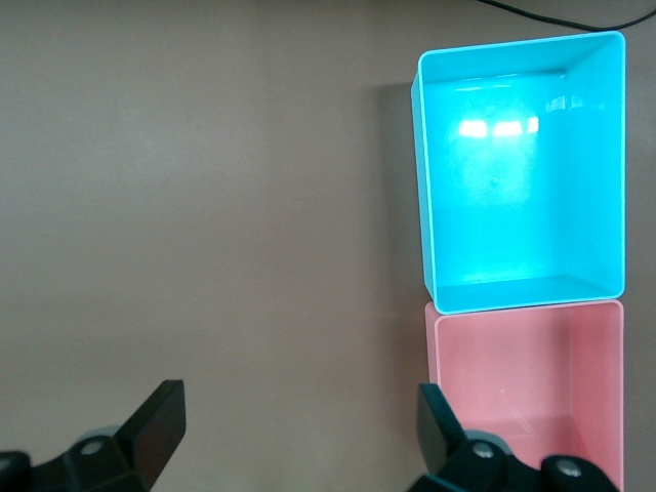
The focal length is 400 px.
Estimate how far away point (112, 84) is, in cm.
56.9
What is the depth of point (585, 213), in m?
0.544
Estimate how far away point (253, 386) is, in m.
0.628
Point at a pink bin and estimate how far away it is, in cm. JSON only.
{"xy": [529, 376], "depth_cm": 62.1}
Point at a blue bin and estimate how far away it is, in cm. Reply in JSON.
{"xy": [520, 120], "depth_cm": 57.1}
